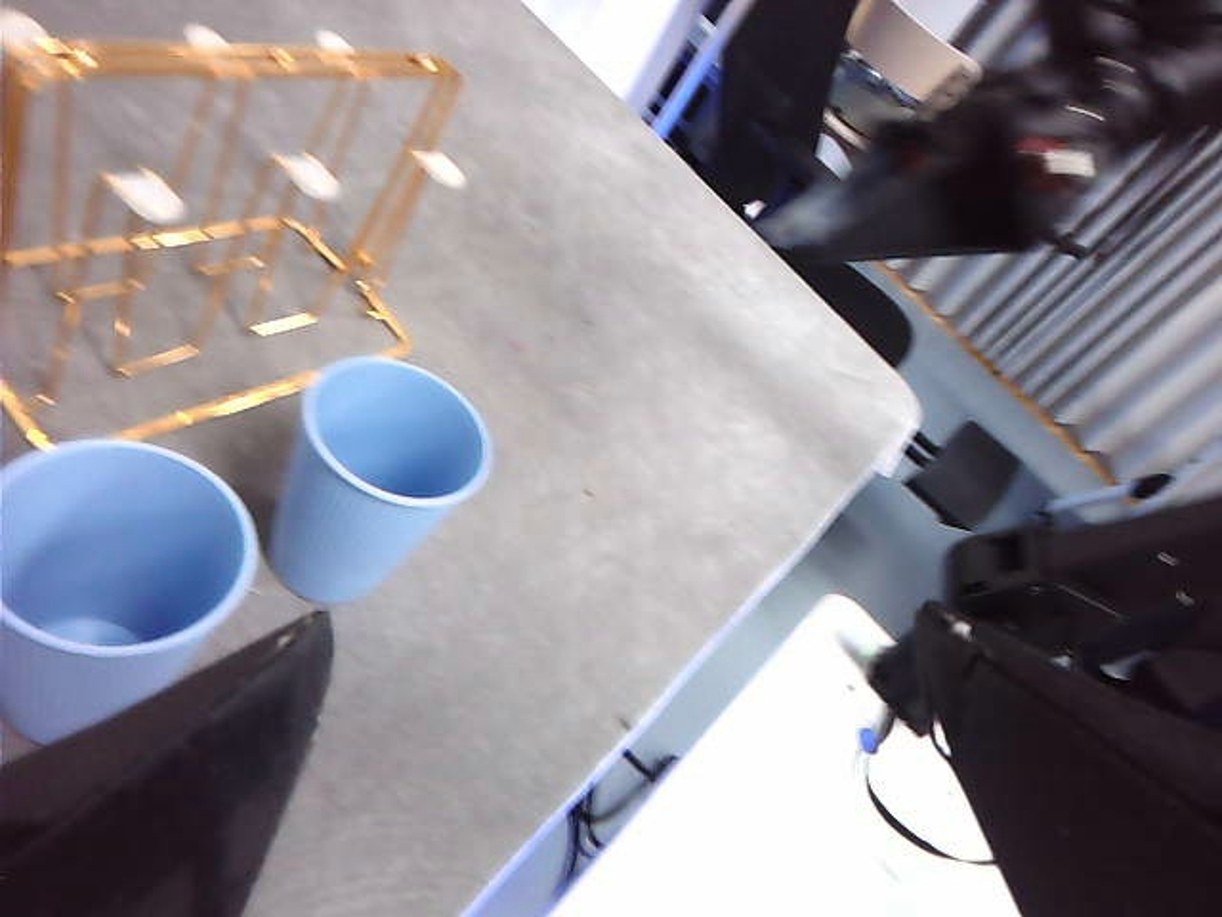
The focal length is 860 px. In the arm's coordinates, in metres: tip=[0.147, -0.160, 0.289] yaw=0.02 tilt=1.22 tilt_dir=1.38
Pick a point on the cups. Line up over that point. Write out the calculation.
Cups: pixel (115, 575)
Where the gripper would land: below the picture
Gap right in the picture ≈ -0.099 m
Gap up in the picture ≈ 0.144 m
Picture right, in the arm's axes = (cos(yaw), sin(yaw)) = (cos(0.02), sin(0.02)) = (1.000, 0.020)
Picture up, in the arm's axes = (-sin(yaw), cos(yaw)) = (-0.020, 1.000)
Move = gap right * picture right + gap up * picture up = -0.099 * (1.000, 0.020) + 0.144 * (-0.020, 1.000) = (-0.102, 0.142) m
Target = tip + move = (0.147, -0.160) + (-0.102, 0.142) = (0.045, -0.018) m
Distance to move = sqrt((-0.102)^2 + 0.142^2) = 0.175 m
Lined up already (within 0.02 m)? 0.175 >= 0.02, so no
